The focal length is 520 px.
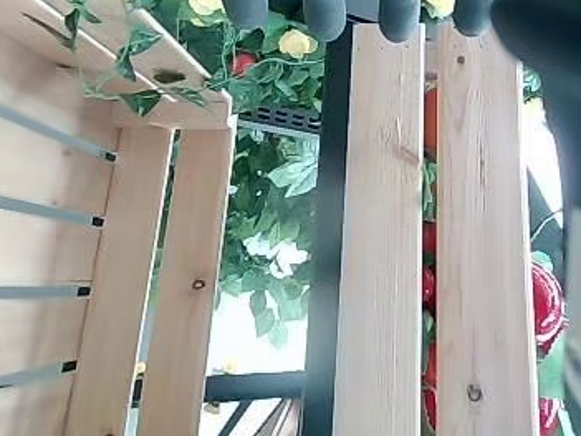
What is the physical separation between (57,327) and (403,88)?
1.189 feet

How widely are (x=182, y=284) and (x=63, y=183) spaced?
132 mm

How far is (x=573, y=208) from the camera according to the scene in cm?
7.4

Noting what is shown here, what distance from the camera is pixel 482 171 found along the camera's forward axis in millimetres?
296

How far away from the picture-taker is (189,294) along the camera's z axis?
50.7cm

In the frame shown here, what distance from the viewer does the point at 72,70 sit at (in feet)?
1.46

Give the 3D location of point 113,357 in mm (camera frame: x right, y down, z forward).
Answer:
(-155, 124, 515)

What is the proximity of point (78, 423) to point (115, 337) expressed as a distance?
79 millimetres

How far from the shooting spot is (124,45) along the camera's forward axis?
0.38 metres

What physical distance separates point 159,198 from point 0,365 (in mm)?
174

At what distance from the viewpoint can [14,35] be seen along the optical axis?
15.25 inches

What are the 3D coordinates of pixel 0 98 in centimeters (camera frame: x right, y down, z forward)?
(-19.5, -8.4, 39.5)

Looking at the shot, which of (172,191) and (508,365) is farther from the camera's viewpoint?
(172,191)

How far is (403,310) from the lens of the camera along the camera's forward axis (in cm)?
29.5

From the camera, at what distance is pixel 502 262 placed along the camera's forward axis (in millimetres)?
279

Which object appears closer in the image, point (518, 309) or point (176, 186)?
point (518, 309)

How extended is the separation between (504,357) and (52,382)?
0.39 meters

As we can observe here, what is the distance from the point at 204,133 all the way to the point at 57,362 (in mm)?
236

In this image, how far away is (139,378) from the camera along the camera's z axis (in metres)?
0.51

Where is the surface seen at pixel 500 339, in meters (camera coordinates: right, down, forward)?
(0.114, 0.066, 0.271)
